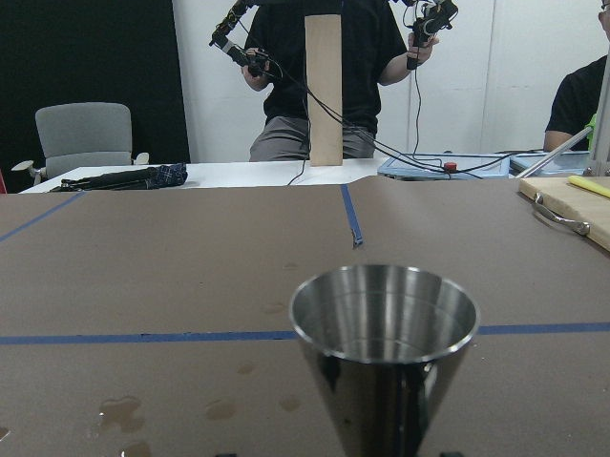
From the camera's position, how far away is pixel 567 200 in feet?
1.662

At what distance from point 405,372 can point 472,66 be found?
2630 mm

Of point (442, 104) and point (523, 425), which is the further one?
point (442, 104)

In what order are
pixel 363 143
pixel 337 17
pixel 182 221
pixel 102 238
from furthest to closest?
pixel 363 143 > pixel 337 17 > pixel 182 221 > pixel 102 238

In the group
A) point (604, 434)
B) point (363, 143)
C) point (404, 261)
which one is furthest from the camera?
point (363, 143)

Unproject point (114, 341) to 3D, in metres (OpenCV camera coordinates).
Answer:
(-0.133, 0.079, 0.310)

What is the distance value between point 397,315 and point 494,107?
2.661 meters

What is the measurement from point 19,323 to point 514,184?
620 millimetres

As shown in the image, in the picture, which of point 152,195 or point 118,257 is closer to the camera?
point 118,257

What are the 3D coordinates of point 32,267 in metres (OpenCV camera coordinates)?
(-0.267, 0.038, 0.434)

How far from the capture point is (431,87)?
2.453 metres

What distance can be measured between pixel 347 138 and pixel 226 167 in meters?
0.476

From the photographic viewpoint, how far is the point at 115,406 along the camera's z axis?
24.9cm

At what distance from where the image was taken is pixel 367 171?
3.946 ft

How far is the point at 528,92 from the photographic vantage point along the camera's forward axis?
2.455 m

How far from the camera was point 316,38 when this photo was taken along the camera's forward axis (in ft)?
3.829

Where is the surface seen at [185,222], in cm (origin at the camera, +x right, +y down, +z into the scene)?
(-14.6, -0.7, 54.5)

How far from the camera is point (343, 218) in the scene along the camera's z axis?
0.538m

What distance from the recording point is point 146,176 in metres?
1.030

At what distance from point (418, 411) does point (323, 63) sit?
1.175 m

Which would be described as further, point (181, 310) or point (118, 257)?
point (118, 257)

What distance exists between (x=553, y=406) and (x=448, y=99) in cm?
247.3

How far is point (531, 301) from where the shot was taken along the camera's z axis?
340mm
